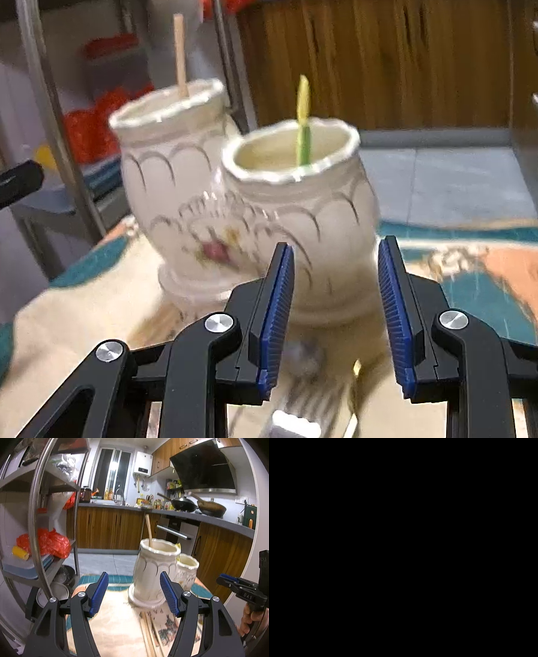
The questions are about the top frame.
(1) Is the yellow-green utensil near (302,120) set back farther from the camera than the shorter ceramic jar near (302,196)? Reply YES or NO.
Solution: YES.
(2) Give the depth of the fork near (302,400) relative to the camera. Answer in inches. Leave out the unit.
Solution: 7.9
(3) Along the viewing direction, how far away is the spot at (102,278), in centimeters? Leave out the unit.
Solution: 34.1
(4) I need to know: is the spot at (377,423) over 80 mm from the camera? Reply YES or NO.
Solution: YES.
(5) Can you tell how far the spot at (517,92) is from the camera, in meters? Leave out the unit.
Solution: 1.153
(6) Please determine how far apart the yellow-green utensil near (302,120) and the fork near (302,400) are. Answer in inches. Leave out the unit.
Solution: 6.8
